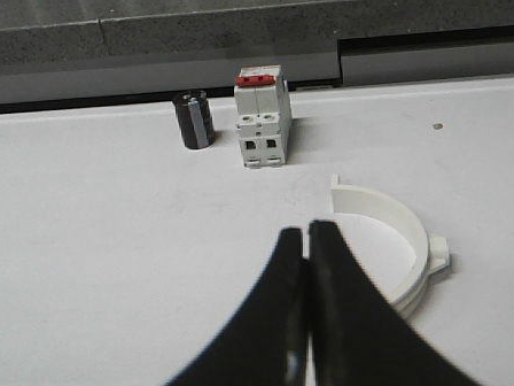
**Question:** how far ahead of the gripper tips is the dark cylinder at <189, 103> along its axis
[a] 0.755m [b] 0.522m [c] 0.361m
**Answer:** [c]

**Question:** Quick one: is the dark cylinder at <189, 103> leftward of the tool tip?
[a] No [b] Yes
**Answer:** [b]

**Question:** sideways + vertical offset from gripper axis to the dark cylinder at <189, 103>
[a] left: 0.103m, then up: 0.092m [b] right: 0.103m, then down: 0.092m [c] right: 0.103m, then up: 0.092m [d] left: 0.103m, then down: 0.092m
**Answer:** [d]

